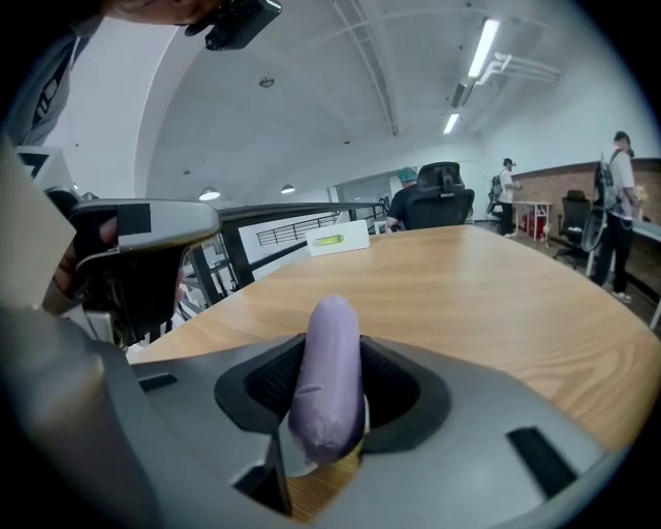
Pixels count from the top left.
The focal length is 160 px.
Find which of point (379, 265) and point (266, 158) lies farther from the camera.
Point (266, 158) is deeper.
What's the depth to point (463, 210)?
It's 826 millimeters away.
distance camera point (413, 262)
Roughly 334 millimeters from the viewpoint.
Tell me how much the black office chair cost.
I can't tell the chair's price from the photo.
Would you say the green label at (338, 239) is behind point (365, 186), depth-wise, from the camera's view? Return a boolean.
False
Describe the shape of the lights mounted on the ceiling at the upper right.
Those lights are long, straight and narrow, like tubes or bars.
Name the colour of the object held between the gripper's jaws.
The object between the jaws is light purple.
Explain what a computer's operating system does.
An operating system manages the computer's hardware and lets other programs run on it.
